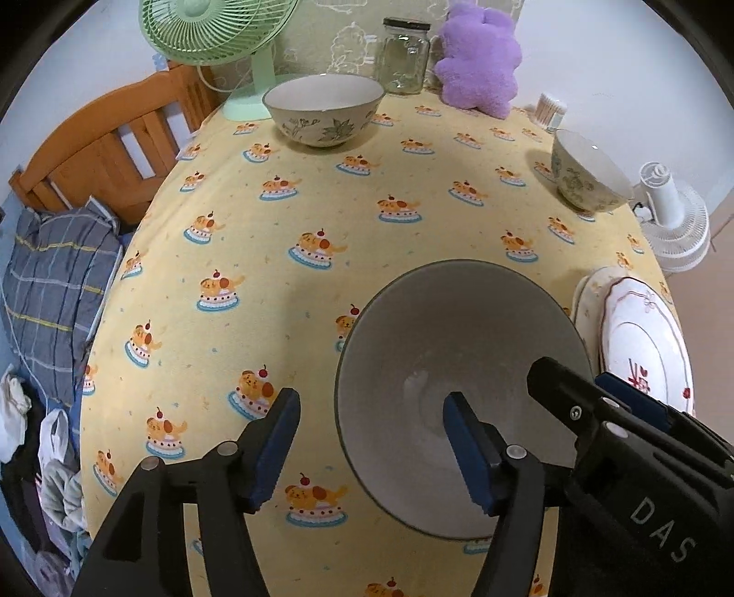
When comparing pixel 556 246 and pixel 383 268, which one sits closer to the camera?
pixel 383 268

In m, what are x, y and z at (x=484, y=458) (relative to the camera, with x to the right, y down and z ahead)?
(0.034, 0.040, 0.071)

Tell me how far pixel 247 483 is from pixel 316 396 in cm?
10.7

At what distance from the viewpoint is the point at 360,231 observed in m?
0.222

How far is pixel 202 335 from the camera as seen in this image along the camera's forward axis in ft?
0.590

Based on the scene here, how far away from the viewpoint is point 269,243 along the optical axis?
0.213m

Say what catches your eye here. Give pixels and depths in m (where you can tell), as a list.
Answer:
- grey bowl (458,381): 0.136 m
- cotton-swab box (548,107)
- white fan (675,220)
- white red-trimmed plate (647,345)
- bed (55,256)
- glass jar (404,55)

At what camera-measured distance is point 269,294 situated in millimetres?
196

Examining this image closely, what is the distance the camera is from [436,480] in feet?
0.365

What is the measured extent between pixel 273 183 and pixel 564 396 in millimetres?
282

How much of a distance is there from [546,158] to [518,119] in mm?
129

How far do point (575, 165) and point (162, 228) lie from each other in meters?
0.433

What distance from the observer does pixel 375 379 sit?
0.119 m

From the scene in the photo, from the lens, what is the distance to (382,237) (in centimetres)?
22.1

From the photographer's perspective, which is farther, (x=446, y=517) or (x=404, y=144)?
(x=404, y=144)

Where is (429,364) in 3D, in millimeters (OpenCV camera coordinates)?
(29, 22, 135)

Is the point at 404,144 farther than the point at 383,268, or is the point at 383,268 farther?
the point at 404,144

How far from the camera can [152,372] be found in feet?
0.540
